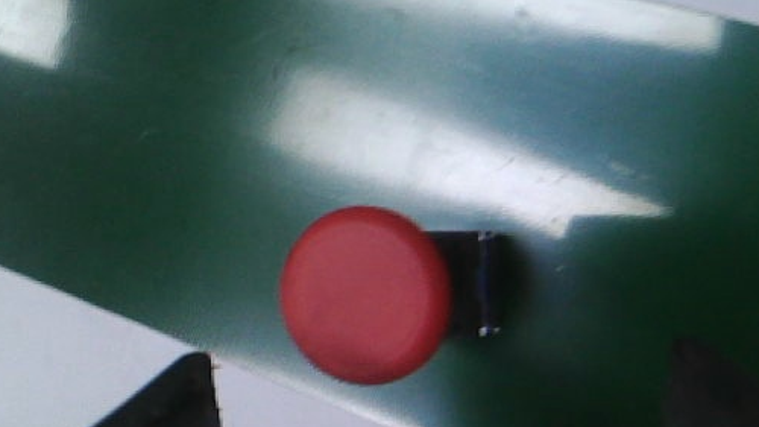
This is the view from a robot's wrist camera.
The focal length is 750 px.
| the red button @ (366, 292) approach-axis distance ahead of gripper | 2.6 cm |
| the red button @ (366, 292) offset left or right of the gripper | left by 1.6 cm |
